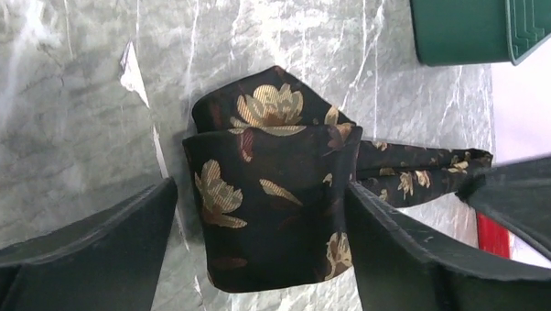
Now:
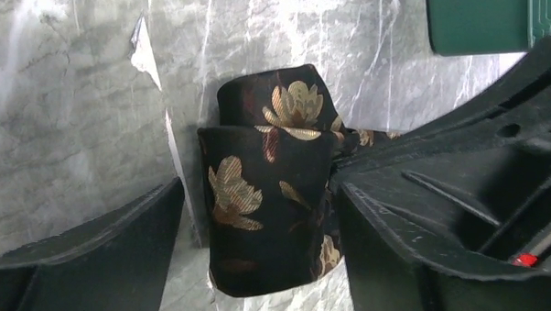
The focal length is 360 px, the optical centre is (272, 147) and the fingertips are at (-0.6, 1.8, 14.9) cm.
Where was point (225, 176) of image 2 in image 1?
[207, 179]
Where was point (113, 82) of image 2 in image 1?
[104, 101]
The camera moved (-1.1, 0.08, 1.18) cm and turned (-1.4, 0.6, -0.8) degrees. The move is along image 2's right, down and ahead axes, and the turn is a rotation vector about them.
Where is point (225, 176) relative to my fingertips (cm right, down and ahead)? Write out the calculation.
In image 1: (207, 179)
Lens distortion: small
With the camera's turn undone = (207, 179) rotated by (1.4, -0.6, 0.8) degrees = (203, 169)
Disparity in x = 203 - 225 = -22 px
Pixels from centre = 203 - 272 = -69 px
Depth = (focal length * move right - pixels from centre * move ahead) / disparity = (360 * (-1.1) - (-69) * 1.18) / (-22) = (-396 - (-81.42)) / (-22) = -314.58 / (-22) = 14.3 cm
Right of the camera = (x - centre x) * depth / focal length = (225 - 272) * 14.3 / 360 = -1.9 cm
Down from the camera = (y - centre y) * depth / focal length = (176 - 147) * 14.3 / 360 = 1.2 cm
From the fingertips = (right, down, depth) - fingertips = (-1.9, 1.2, 14.3) - (-0.6, 1.8, 14.9) = (-1.3, -0.6, -0.6) cm
Between the fingers? yes
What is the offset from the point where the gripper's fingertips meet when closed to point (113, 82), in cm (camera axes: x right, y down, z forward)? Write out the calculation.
In image 1: (104, 101)
Lens distortion: small, but there's too little parallax to triangulate reliably
Estimated depth: about 13.3 cm
Right of the camera = (x - centre x) * depth / focal length = (113 - 272) * 13.3 / 360 = -5.9 cm
Down from the camera = (y - centre y) * depth / focal length = (82 - 147) * 13.3 / 360 = -2.4 cm
From the fingertips = (right, down, depth) - fingertips = (-5.9, -2.4, 13.3) - (-0.6, 1.8, 14.9) = (-5.3, -4.2, -1.6) cm
Between the fingers? no
